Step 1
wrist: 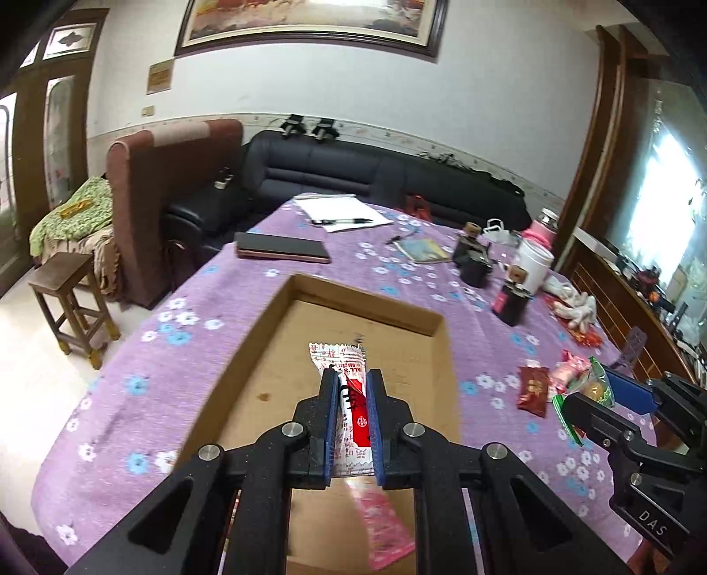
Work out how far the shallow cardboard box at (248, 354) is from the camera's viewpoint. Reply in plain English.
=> The image puts the shallow cardboard box at (248, 354) at a depth of 24.7 cm.
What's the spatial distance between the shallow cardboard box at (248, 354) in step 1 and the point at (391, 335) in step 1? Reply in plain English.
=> The Euclidean distance from the shallow cardboard box at (248, 354) in step 1 to the point at (391, 335) in step 1 measures 17.5 cm.
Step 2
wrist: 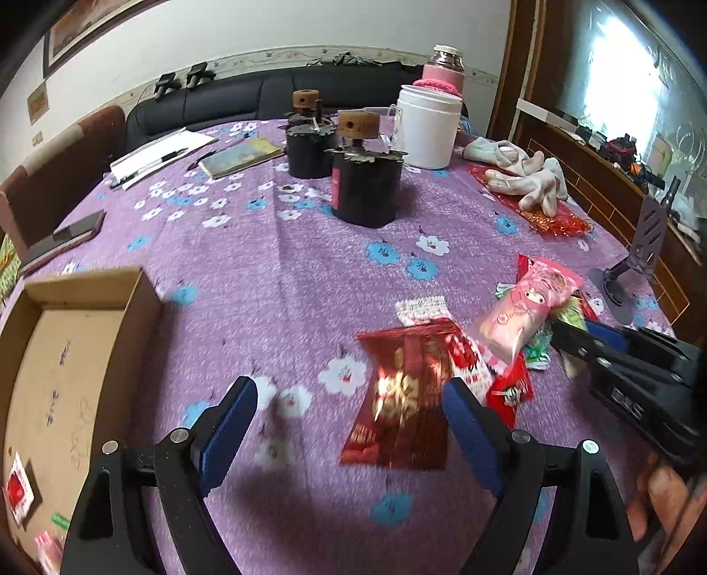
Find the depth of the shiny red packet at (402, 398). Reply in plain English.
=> The shiny red packet at (402, 398) lies at roughly 11.4 cm from the camera.
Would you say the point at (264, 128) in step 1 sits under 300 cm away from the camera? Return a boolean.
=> True
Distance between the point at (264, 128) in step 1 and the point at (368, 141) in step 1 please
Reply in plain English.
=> The real-world distance between the point at (264, 128) in step 1 and the point at (368, 141) in step 1 is approximately 70.0 cm.
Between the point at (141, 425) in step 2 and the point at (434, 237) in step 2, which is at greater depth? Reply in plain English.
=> Out of the point at (141, 425) in step 2 and the point at (434, 237) in step 2, the one further from the camera is the point at (434, 237) in step 2.
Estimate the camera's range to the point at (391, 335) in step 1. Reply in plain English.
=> Along the camera's viewing axis, the point at (391, 335) in step 1 is 33.6 cm out.
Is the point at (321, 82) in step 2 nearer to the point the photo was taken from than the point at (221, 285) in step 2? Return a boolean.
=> False
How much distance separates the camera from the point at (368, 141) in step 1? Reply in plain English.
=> The camera's distance to the point at (368, 141) in step 1 comes out to 148.1 cm.
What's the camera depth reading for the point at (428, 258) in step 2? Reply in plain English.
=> The depth at the point at (428, 258) in step 2 is 20.0 cm.
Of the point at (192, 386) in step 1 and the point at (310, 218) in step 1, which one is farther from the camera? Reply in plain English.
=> Out of the point at (310, 218) in step 1 and the point at (192, 386) in step 1, the one further from the camera is the point at (310, 218) in step 1.
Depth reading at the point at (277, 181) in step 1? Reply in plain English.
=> The depth at the point at (277, 181) in step 1 is 140.1 cm.
